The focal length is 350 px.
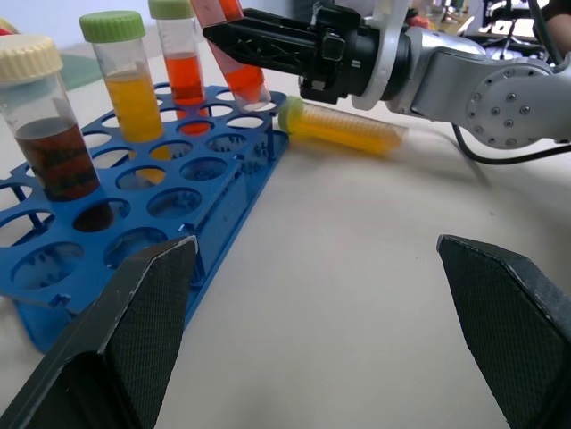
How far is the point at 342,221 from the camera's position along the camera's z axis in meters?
0.239

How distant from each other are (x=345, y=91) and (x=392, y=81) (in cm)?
3.5

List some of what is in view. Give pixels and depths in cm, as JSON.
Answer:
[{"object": "yellow tube", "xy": [343, 128], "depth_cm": 32.0}]

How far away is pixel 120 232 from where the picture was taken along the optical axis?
0.167 m

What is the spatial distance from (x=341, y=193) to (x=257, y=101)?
3.73 inches

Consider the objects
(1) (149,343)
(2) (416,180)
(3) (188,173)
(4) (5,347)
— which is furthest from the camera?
(2) (416,180)

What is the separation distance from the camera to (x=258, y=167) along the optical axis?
0.284 meters

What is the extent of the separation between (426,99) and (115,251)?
0.234 meters

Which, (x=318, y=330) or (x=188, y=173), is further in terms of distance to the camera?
(x=188, y=173)

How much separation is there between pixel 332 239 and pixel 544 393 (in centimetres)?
16.5

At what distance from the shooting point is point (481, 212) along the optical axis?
0.796 feet

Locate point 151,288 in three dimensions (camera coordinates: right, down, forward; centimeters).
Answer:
(-2.8, 1.5, 7.3)

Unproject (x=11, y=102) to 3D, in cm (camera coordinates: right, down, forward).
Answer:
(-12.1, -5.0, 15.3)

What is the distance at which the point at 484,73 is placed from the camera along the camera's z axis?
0.774ft

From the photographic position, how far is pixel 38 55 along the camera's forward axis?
0.148 metres

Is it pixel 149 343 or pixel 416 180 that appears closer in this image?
pixel 149 343

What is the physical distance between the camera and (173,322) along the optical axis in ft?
0.274

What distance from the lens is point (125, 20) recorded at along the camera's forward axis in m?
0.198
